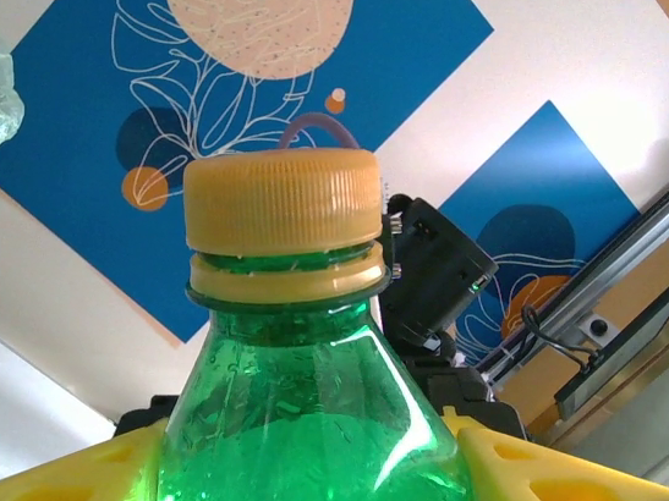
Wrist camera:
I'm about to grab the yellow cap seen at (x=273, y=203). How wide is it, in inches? My estimate is 0.6 in.
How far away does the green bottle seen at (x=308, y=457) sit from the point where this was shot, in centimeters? Depth: 6.6 cm.
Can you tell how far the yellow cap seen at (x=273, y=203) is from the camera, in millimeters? Roughly 64 mm.
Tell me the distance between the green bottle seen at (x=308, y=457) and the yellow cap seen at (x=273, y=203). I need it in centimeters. Close to 3.5 cm.
